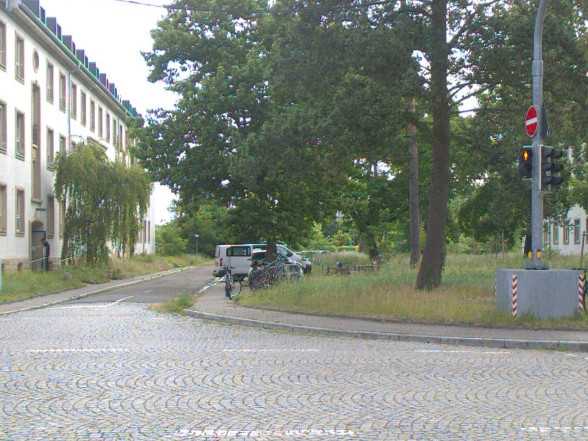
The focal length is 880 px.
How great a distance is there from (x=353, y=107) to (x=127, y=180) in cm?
2829

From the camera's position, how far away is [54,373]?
1104cm

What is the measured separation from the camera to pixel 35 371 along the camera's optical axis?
37.1 feet

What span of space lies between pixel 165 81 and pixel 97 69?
2674 centimetres

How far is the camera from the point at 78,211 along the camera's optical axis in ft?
156

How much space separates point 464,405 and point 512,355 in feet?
14.7

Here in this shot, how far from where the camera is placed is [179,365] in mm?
11565

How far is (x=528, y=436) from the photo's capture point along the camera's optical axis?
7.18 metres

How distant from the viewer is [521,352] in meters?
13.5

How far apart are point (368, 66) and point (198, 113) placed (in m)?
11.7

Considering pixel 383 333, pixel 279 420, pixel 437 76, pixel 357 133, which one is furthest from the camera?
pixel 357 133

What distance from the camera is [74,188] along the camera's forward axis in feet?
162

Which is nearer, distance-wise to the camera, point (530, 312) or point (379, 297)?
point (530, 312)

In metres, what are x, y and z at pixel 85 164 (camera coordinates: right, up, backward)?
(-11.01, 2.81, -47.01)

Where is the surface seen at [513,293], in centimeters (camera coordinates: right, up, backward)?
(434, -139, -1722)

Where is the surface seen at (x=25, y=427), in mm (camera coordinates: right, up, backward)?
(-2368, -1744, -7796)

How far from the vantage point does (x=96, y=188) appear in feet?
155

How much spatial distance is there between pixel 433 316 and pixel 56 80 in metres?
36.8

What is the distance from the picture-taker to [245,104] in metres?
34.5

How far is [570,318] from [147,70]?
2536 cm

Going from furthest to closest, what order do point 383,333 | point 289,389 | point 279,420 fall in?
point 383,333 → point 289,389 → point 279,420

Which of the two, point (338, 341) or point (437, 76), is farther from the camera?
point (437, 76)

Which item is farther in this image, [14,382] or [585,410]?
[14,382]
